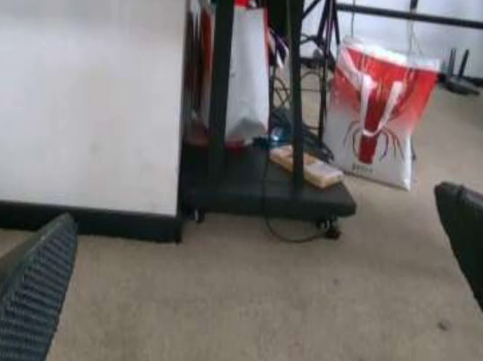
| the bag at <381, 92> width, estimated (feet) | 0.8 |
